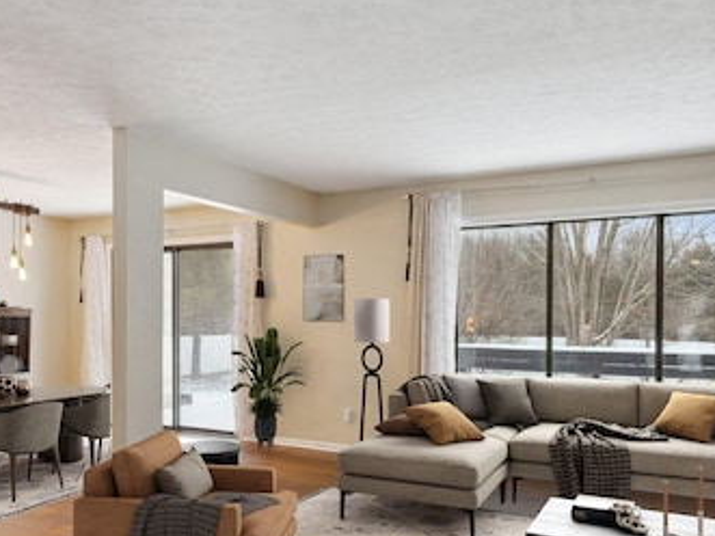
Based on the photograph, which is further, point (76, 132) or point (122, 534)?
point (76, 132)

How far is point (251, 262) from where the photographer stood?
7138 mm

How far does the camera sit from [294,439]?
6.80 meters

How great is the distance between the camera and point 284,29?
301cm

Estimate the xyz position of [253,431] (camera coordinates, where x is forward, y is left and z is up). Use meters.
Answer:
(6.98, 1.13, -1.77)

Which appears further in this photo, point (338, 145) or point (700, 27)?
point (338, 145)

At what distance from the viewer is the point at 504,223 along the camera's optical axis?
618 cm

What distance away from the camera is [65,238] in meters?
8.33

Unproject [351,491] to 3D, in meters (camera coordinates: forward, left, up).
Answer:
(4.36, 0.05, -1.51)

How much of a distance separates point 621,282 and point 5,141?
198 inches

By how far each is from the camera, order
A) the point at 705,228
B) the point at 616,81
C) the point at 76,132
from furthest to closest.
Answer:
the point at 705,228 → the point at 76,132 → the point at 616,81

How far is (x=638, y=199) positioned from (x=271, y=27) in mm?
3751

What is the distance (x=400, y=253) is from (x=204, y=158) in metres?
2.18

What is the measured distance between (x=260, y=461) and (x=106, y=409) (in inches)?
58.5

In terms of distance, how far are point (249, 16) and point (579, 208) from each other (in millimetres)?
3785

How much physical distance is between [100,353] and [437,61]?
20.5 feet

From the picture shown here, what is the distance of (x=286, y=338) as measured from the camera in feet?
22.8

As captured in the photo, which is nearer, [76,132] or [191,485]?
[191,485]

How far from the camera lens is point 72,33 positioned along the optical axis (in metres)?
2.99

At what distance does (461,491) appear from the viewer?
13.3ft

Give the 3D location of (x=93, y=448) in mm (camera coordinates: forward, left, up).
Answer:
(5964, 2483, -1699)

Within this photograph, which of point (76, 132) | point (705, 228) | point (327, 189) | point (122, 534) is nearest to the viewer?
point (122, 534)

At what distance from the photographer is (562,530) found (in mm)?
3039
